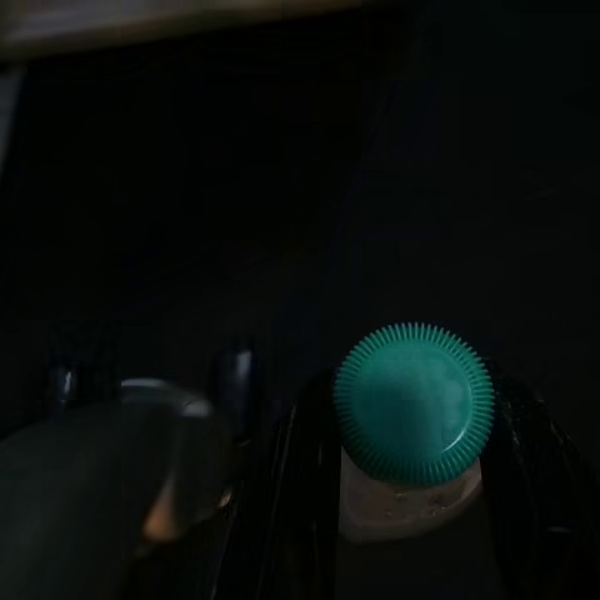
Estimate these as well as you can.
### What gripper opening do I need for the green cap in centimeters? Reply in plain English.
The physical width of the green cap comes out to 2.6 cm.

### Compute the depth of the green cap in camera coordinates. Measure in centimeters. Reply in plain English.
The green cap appears at a camera distance of 8.1 cm.

